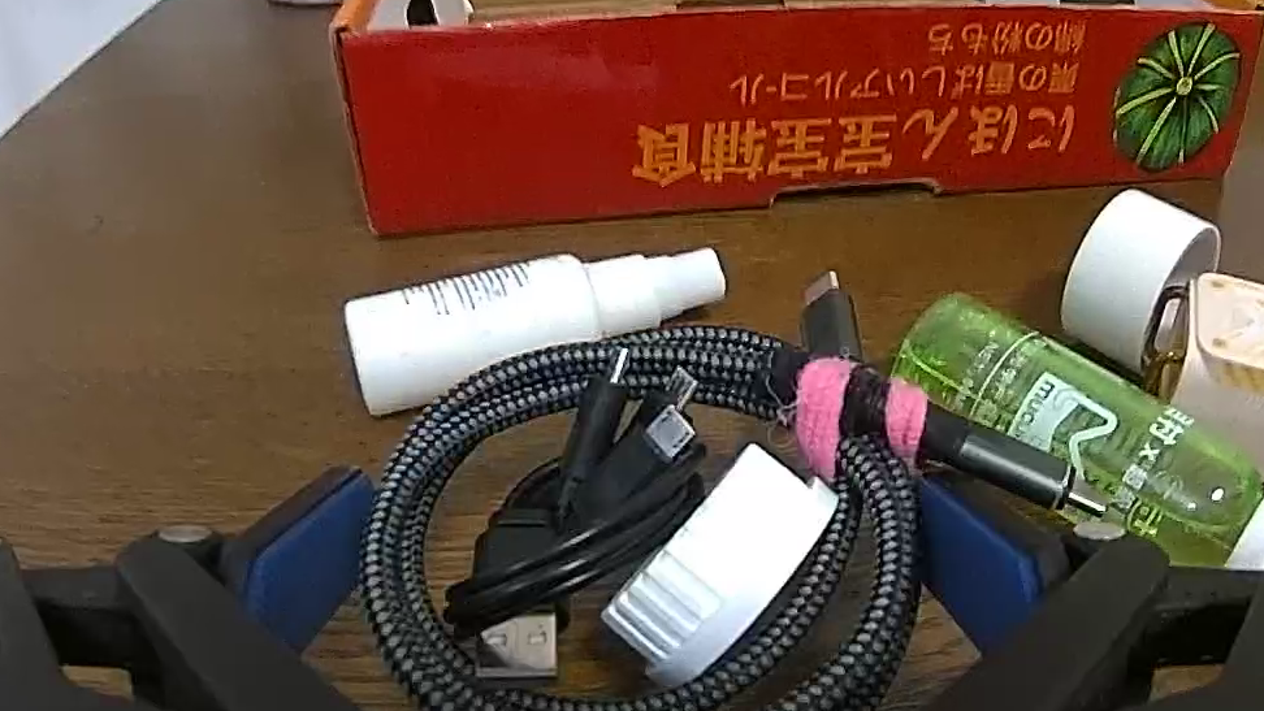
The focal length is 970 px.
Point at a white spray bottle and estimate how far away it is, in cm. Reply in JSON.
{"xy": [510, 319], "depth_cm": 23.1}
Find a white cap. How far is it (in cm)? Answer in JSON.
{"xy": [718, 579], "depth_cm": 12.8}
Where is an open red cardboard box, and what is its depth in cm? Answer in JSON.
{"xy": [783, 124], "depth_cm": 30.4}
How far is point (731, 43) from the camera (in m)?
0.286
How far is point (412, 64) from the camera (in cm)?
27.8
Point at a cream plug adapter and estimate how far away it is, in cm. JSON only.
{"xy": [1258, 371], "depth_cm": 18.9}
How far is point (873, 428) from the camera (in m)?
0.142
